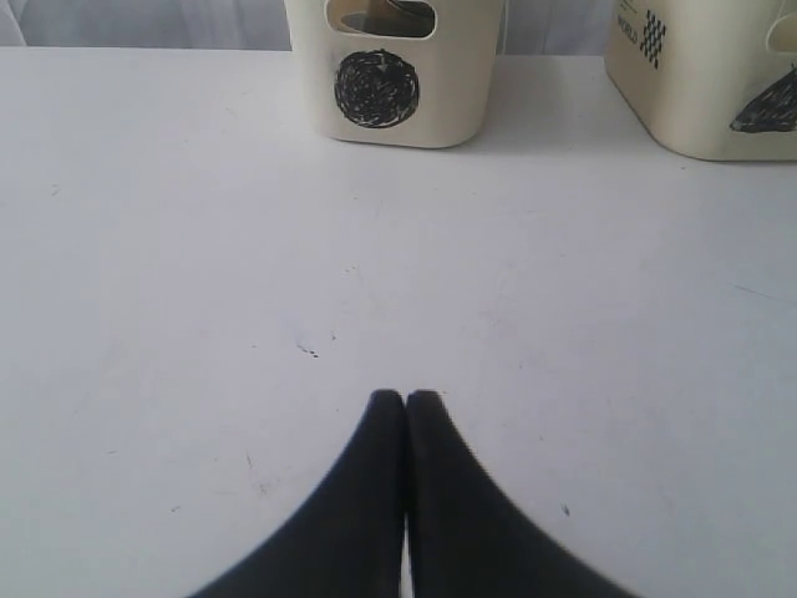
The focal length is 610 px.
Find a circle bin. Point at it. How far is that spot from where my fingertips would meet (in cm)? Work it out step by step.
Where the fingertips would meet: at (404, 434), depth: about 12.0 cm
Circle bin: at (396, 71), depth: about 45.3 cm
Ahead = object depth - fingertip depth = 45.3 - 12.0 = 33.3 cm
Right of the fingertips: about -0.1 cm
Down from the fingertips: about -17.9 cm
Total distance = sqrt(ahead^2 + right^2 + down^2) = sqrt(33.3^2 + (-0.1)^2 + (-17.9)^2) = 37.8 cm
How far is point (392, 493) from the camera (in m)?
0.082
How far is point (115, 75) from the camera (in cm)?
61.9
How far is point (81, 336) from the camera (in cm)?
33.4
